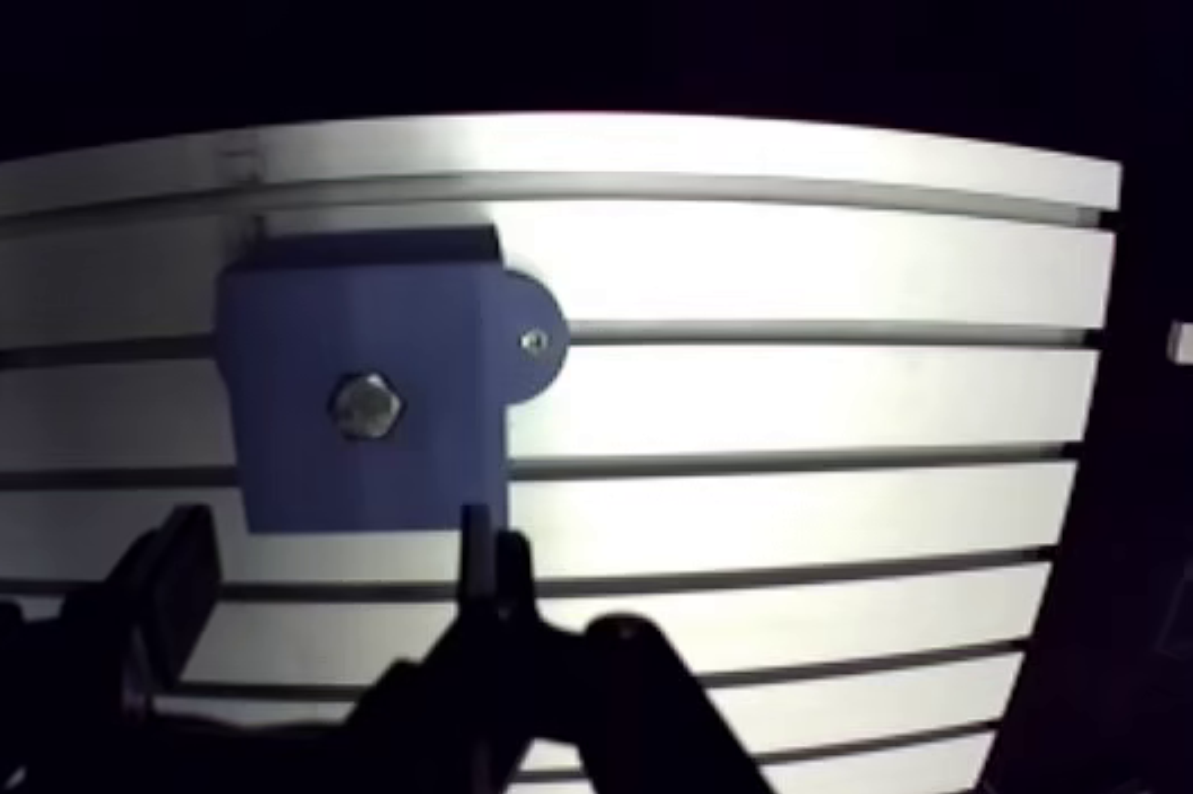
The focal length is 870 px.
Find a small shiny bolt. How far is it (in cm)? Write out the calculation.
Location: (364, 402)
Edge pixels: (341, 382), (388, 430)
Size in the image = sqrt((388 - 341)^2 + (430 - 382)^2) = 67 px
Physical size ≈ 1.8 cm
Depth = focal length * physical size / size in the image = 870 * 1.8 / 67 = 23.4 cm
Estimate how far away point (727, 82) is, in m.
0.260
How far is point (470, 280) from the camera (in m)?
0.213
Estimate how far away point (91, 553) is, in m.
0.321
